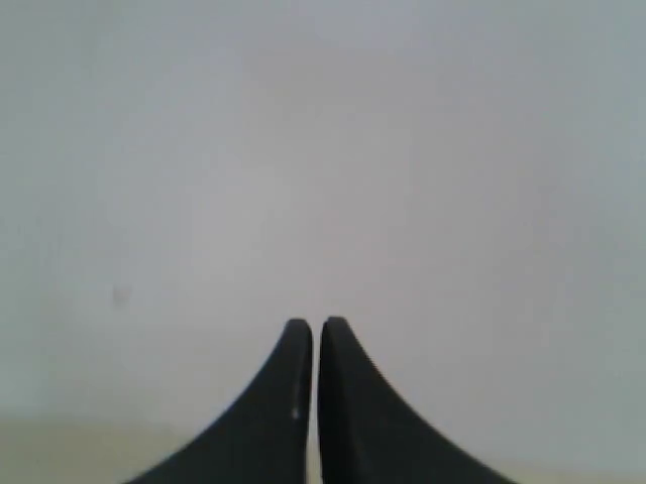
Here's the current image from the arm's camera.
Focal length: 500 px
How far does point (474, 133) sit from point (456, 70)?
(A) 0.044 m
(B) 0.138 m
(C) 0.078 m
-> (A) 0.044 m
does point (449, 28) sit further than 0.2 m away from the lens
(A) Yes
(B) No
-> (A) Yes
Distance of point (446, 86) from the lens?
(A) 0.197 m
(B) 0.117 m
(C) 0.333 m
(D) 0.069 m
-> (C) 0.333 m
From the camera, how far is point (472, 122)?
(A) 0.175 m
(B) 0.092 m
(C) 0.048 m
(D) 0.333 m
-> (D) 0.333 m
